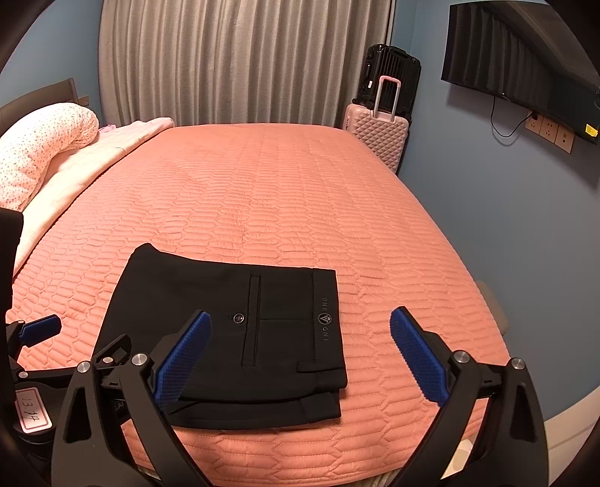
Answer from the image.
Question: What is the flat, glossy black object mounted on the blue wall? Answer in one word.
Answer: Television

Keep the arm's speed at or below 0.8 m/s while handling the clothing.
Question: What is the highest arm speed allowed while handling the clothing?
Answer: The highest allowed arm speed is 0.8 m/s.

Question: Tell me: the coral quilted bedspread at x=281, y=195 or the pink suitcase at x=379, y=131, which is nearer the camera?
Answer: the coral quilted bedspread

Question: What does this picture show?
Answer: Folded black pants lie on a bed with a coral quilted cover, with blue-padded gripper jaws in front and suitcases by the grey curtain behind.

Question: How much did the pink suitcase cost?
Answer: Can't tell from the photo.

